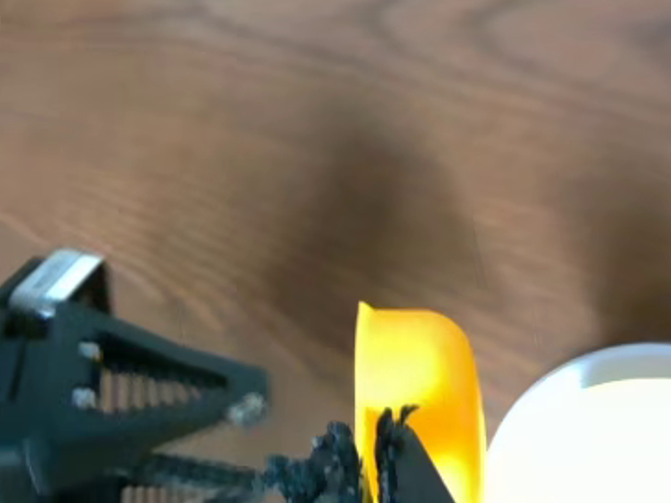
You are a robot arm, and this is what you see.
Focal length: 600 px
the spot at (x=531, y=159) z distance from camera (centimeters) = 35
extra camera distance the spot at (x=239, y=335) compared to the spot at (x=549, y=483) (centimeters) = 17
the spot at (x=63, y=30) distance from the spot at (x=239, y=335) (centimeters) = 44
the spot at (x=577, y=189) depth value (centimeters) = 33
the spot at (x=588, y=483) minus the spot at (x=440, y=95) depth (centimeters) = -16
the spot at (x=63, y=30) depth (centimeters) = 65
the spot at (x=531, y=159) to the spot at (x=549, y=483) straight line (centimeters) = 19
